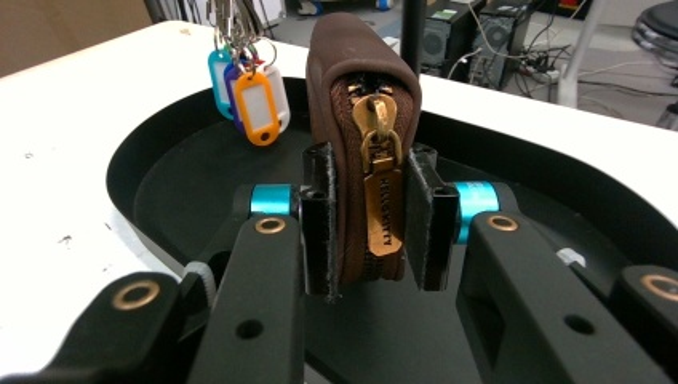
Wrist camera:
The z-distance from the camera to the key tags at (243, 96) is 20.1cm.
The picture puts the brown zip pouch at (363, 120) at a depth of 10.5cm.
The z-distance from the camera to the black oval tray at (176, 192) is 21.8cm.
Relative to the camera, pixel (379, 212) sits at a depth of 11.0cm.
Of pixel (157, 40) and pixel (378, 127), the camera is farther from pixel (157, 40).
From where the picture was taken, pixel (87, 124) is about 29.3cm away.
Measured from the camera, pixel (55, 183) is 23.5cm away.
Of pixel (402, 101) and pixel (370, 16), nearest the camera position is pixel (402, 101).
